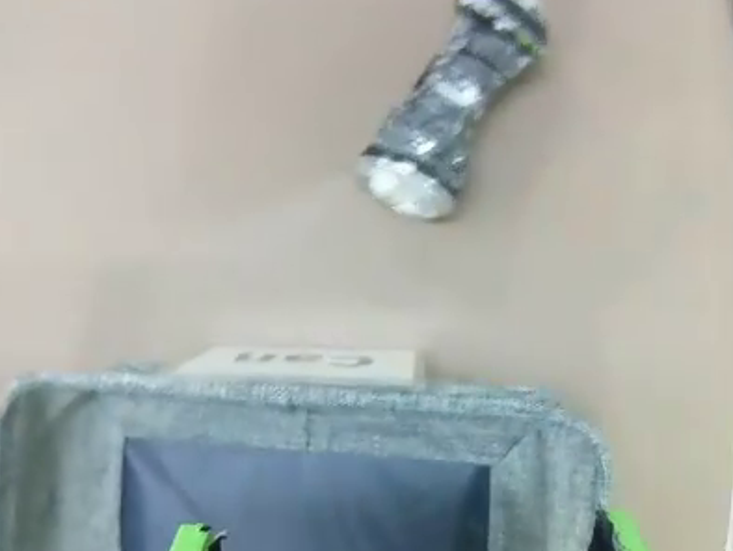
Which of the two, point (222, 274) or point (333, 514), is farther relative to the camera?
point (222, 274)

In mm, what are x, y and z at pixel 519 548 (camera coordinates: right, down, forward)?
(80, 140, 324)

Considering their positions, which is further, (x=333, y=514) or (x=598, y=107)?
(x=598, y=107)

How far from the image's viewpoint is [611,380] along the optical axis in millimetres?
354

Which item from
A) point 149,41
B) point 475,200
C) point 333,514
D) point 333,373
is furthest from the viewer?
point 149,41

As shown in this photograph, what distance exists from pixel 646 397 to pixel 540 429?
7.8 cm

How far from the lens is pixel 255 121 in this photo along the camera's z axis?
396 mm

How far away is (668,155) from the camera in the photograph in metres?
0.377

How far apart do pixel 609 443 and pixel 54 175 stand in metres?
0.372

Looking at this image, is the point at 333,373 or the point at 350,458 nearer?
the point at 333,373

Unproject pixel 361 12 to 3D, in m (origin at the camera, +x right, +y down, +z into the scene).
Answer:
(-0.004, -0.167, 0.407)

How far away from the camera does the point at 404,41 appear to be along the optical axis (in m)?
0.401

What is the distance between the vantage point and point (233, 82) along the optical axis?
0.403m

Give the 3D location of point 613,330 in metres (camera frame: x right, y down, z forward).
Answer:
(0.137, 0.029, 0.359)

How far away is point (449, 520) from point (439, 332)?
0.333ft

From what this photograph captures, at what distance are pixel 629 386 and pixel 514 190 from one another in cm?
12.8

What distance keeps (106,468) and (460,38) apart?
11.95 inches

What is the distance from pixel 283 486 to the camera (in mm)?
344

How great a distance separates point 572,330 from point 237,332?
18.6cm

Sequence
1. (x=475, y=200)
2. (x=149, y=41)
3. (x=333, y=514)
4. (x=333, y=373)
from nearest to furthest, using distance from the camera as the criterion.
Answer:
1. (x=333, y=373)
2. (x=333, y=514)
3. (x=475, y=200)
4. (x=149, y=41)

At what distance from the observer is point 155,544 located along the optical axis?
341mm

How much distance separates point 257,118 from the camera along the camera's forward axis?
0.397 metres

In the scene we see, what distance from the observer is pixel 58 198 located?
15.58 inches
